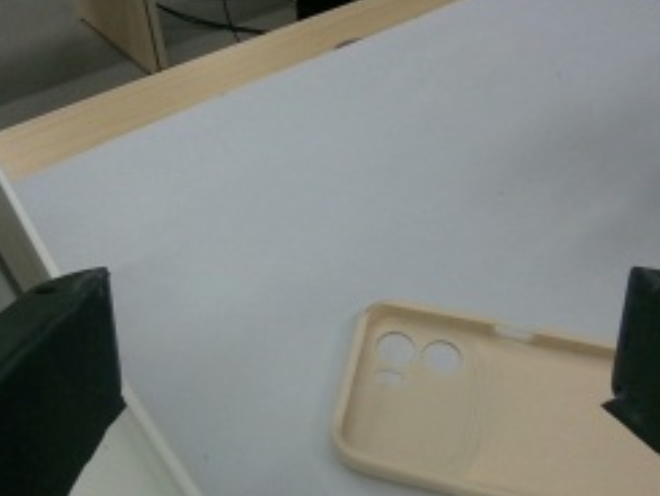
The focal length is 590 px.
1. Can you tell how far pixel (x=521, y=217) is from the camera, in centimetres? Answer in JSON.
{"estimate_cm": 33.8}
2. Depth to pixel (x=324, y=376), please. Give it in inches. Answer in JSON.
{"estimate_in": 10.2}
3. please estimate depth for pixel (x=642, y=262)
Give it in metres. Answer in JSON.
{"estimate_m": 0.312}
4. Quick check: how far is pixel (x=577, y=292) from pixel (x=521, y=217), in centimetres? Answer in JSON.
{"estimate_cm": 5.9}
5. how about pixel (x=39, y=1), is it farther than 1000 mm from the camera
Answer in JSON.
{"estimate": true}
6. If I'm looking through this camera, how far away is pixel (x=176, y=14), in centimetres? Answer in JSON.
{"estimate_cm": 201.4}
